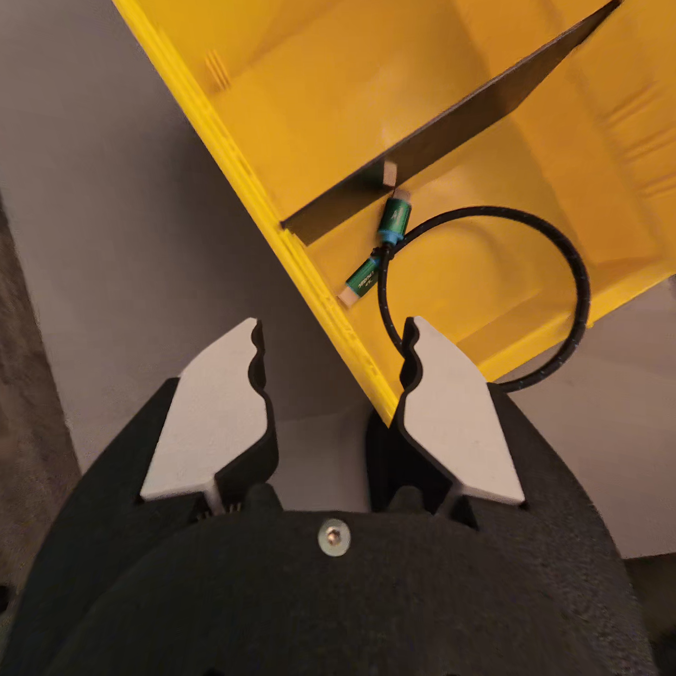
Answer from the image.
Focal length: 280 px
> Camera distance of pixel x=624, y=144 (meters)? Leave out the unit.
0.166
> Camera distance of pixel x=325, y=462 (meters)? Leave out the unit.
0.247
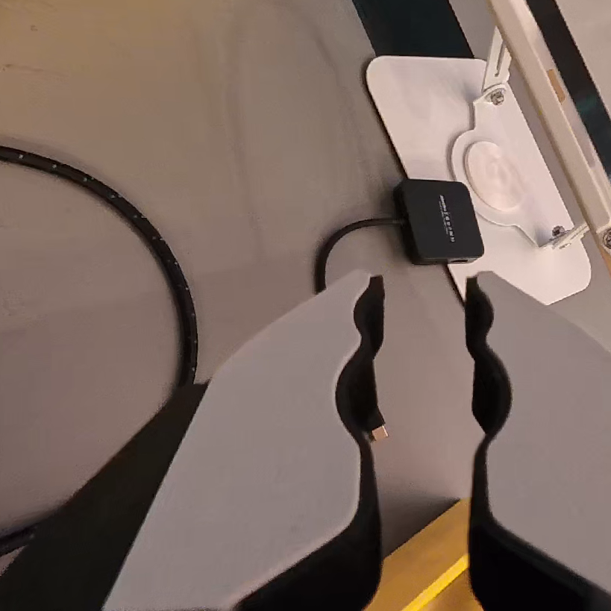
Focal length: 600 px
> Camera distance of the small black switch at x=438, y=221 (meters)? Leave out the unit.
0.414
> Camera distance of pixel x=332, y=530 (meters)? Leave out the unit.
0.072
